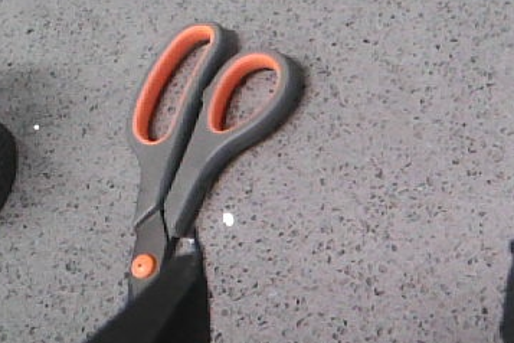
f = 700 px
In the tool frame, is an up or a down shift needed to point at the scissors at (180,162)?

Down.

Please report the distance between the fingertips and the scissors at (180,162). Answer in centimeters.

Roughly 21.2 cm.

